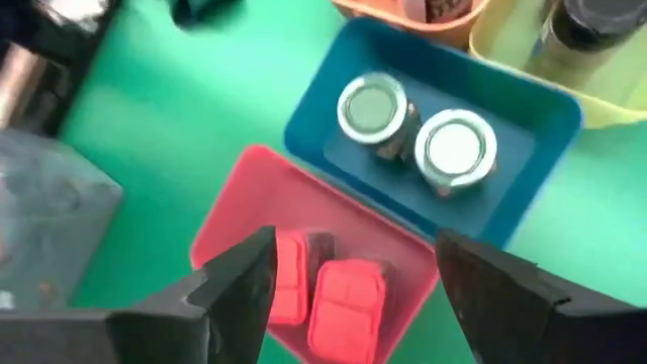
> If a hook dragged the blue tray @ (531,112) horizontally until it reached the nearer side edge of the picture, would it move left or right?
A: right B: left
A
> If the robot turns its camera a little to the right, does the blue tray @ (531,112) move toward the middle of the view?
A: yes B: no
A
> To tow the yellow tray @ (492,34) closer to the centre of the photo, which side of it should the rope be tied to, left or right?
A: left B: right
A
